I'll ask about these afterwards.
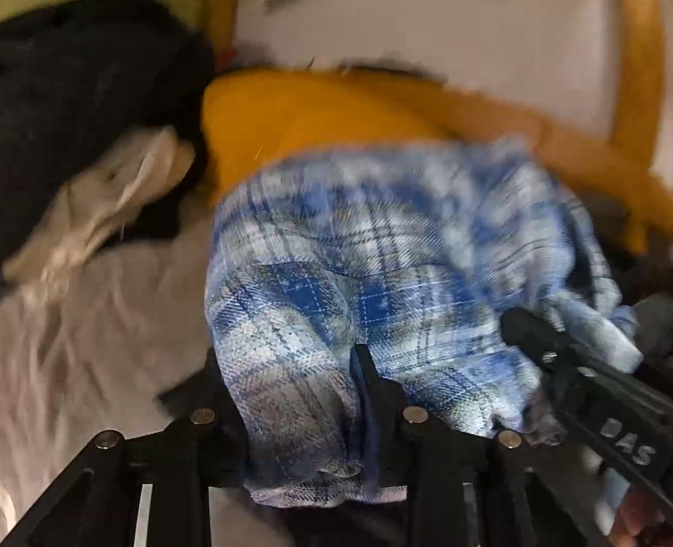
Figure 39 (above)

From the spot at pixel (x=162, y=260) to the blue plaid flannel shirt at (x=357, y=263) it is thirty-two centimetres.
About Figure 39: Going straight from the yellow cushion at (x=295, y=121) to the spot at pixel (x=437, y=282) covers thirty-four centimetres.
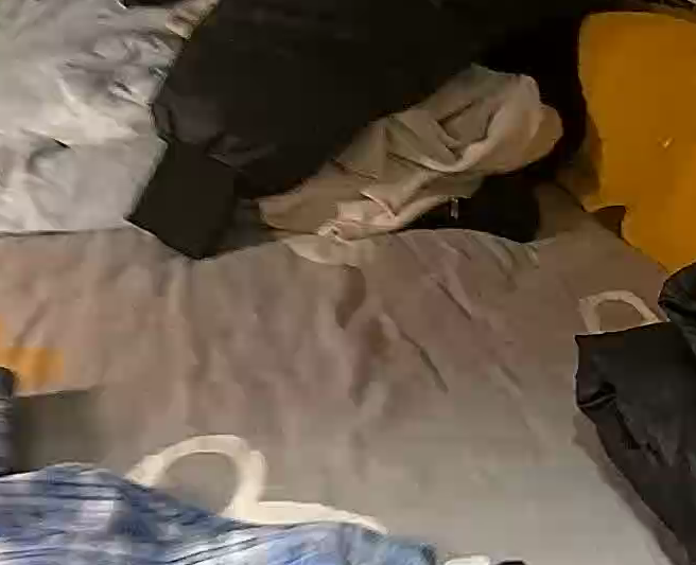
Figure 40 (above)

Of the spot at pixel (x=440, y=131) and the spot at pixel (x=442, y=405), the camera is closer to the spot at pixel (x=442, y=405).
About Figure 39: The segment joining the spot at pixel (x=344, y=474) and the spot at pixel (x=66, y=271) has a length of forty centimetres.
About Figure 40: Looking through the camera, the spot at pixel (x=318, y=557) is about twenty-four centimetres away.
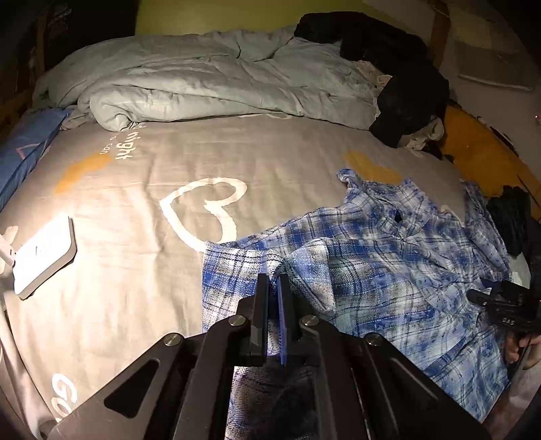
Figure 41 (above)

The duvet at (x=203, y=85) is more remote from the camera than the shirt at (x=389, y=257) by eighteen centimetres.
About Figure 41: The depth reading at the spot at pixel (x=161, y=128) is thirty-seven centimetres.
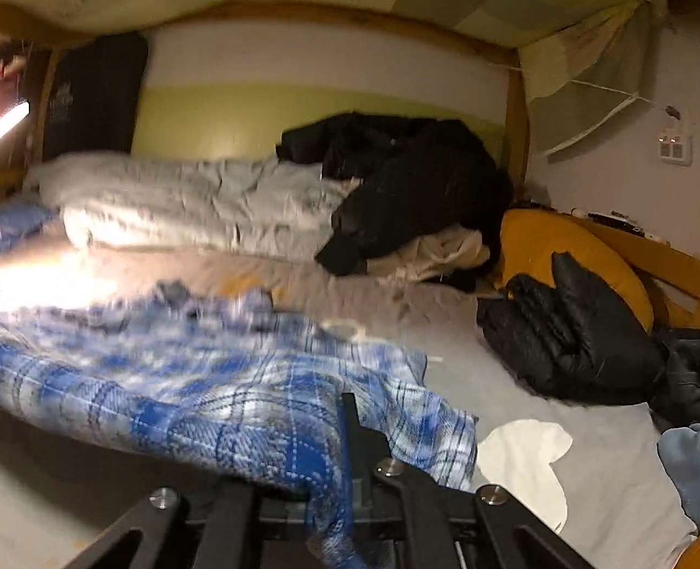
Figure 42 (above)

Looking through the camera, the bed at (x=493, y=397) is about thirty-three centimetres away.
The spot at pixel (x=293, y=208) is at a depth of eighty-seven centimetres.
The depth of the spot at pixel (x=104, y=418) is eight centimetres.
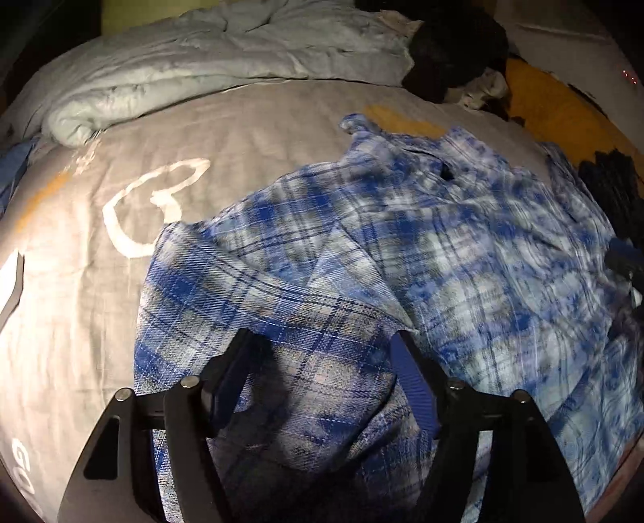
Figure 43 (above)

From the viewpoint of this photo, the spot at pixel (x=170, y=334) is ten centimetres away.
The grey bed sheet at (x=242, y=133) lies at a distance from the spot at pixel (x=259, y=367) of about twenty-six centimetres.
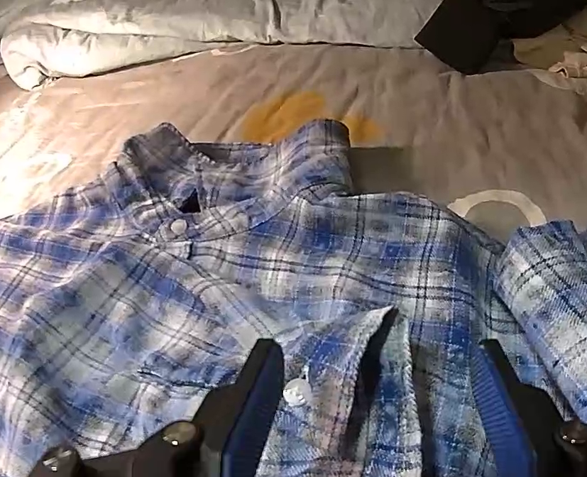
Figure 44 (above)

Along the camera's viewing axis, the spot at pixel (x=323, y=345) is seventeen centimetres out.
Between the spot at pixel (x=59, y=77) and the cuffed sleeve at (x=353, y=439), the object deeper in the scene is the spot at pixel (x=59, y=77).
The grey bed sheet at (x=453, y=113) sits thirty-seven centimetres from the camera.
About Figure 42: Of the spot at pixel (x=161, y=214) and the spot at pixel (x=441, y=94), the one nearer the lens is the spot at pixel (x=161, y=214).
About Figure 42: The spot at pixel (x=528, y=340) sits thirty-five centimetres from the camera.
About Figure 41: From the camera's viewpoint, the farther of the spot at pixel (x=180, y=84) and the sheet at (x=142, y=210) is the spot at pixel (x=180, y=84).
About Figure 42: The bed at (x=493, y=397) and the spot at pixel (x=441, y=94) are one hundred fourteen centimetres apart.
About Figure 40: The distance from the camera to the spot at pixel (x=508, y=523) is twenty-eight centimetres.
